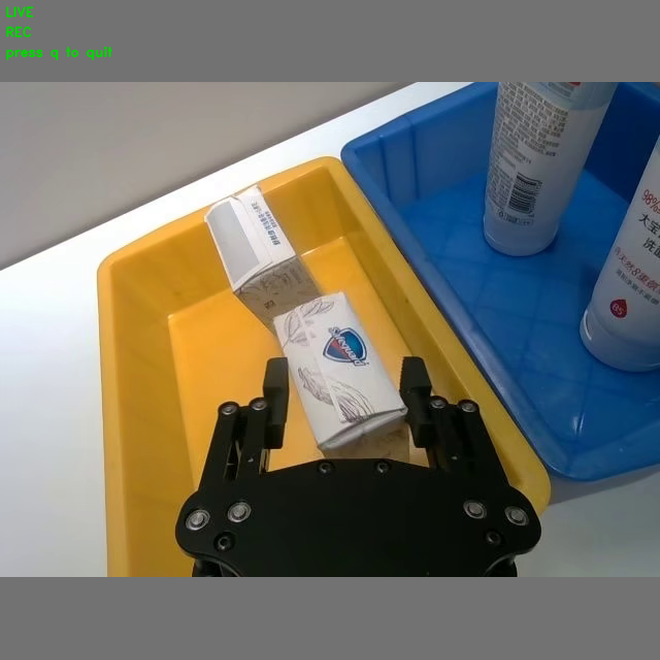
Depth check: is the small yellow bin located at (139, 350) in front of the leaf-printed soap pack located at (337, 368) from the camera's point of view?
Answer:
Nope.
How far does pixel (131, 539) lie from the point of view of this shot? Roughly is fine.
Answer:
18 cm, roughly.
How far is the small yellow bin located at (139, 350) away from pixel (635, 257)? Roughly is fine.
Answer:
My estimate is 28 cm.
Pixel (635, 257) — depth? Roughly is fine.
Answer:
Approximately 18 cm.
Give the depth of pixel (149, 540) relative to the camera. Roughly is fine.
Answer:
Looks like 19 cm.
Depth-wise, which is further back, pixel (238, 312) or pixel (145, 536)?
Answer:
The farther one is pixel (238, 312).
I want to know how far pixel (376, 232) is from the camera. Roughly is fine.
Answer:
Pixel (376, 232) sits about 23 cm away.
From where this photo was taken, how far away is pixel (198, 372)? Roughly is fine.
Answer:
It's 30 cm away.
